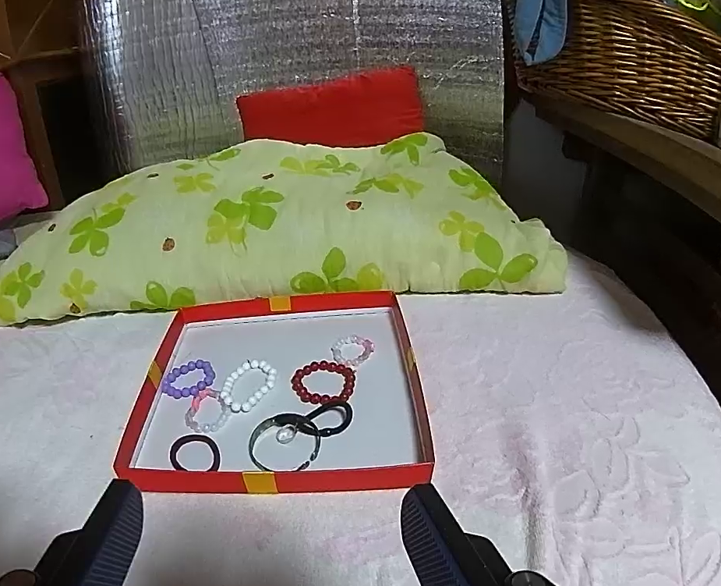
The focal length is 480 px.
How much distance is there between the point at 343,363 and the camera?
499 millimetres

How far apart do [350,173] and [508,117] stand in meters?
0.531

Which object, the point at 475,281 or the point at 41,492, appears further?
the point at 475,281

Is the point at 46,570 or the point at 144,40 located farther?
the point at 144,40

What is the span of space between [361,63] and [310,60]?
116 millimetres

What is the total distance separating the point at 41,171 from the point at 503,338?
1022mm

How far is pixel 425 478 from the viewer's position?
1.189 feet

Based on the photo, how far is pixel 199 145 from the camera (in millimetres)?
1132

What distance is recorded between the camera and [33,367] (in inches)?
20.09

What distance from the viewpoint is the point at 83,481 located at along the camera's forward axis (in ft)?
1.176

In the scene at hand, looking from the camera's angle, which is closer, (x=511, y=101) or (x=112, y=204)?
(x=112, y=204)

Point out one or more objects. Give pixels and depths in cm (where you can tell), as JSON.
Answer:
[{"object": "black bangle", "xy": [288, 439]}, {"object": "shallow red tray", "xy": [276, 482], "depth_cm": 34.9}]

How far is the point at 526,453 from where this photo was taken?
1.303 feet

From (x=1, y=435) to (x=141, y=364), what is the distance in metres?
0.190

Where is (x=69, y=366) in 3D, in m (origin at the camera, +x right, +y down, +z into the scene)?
(-0.360, 0.085, 0.513)

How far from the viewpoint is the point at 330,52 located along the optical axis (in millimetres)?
1017

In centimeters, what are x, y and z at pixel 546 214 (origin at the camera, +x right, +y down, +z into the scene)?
(48.6, -21.2, 117.4)

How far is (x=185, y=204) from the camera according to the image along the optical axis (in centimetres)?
64.8
